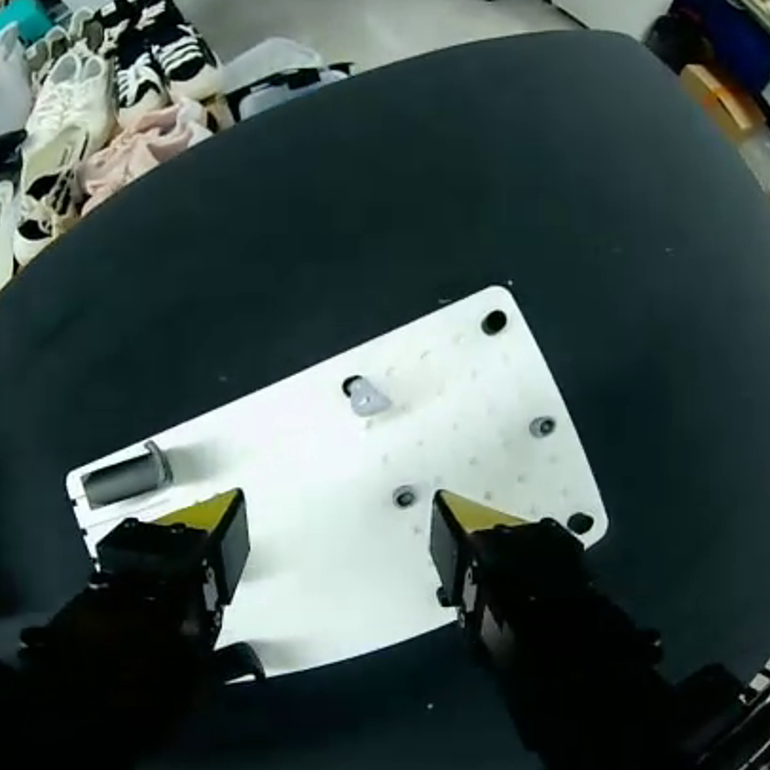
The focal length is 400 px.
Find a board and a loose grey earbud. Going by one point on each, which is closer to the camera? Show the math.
Board: pixel (294, 531), depth ≈ 19.2 cm
Loose grey earbud: pixel (368, 395), depth ≈ 17.0 cm
Depths: 17.0 < 19.2
Closer: loose grey earbud
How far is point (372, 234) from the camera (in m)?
0.231
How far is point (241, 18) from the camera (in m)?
1.388
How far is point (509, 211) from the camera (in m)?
0.226
